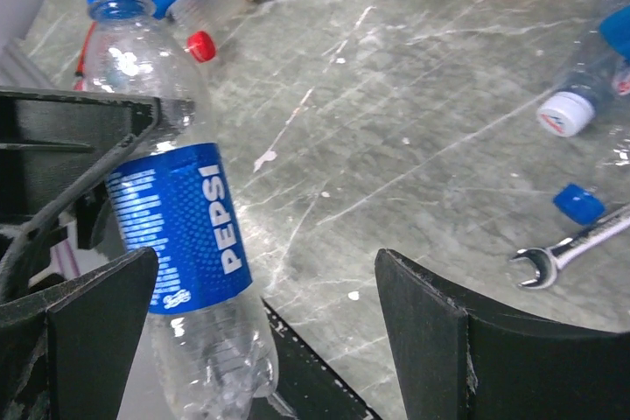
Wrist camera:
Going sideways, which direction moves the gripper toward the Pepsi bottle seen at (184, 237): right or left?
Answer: Left
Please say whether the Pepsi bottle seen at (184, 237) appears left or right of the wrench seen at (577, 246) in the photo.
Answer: Left
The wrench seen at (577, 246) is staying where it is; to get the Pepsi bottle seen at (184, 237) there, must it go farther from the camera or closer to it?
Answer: Farther
